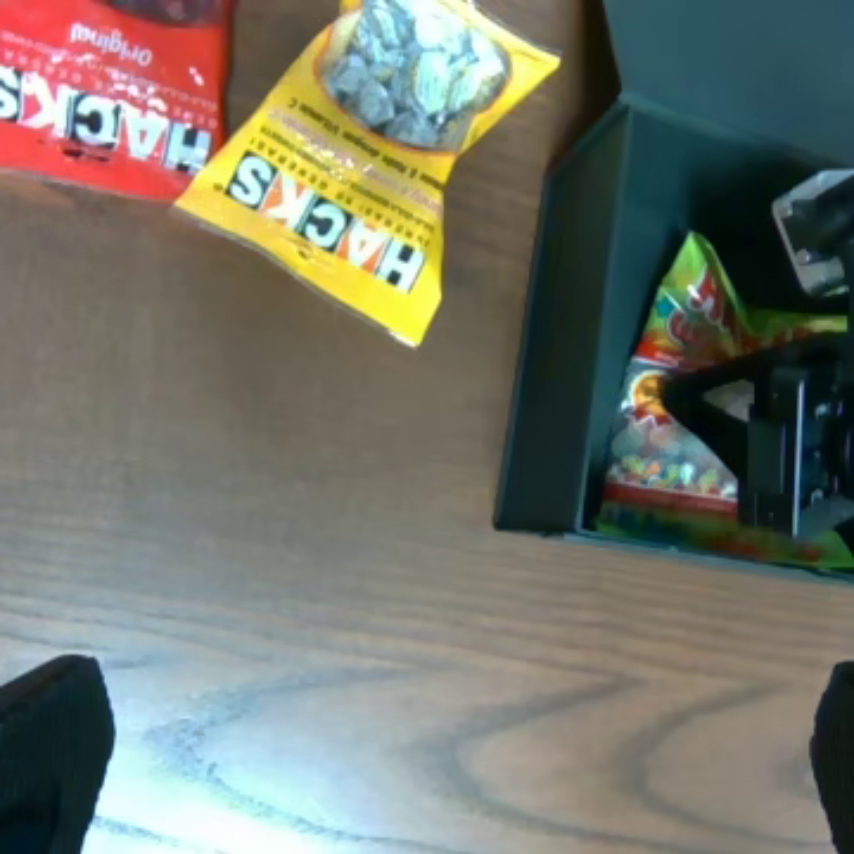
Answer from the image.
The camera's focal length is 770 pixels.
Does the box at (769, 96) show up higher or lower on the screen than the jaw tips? higher
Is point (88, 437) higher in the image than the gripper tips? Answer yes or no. yes
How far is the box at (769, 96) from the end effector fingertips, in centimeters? approx. 35.4cm
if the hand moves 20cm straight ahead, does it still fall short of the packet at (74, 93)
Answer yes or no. yes
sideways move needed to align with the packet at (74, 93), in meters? 0.152m left
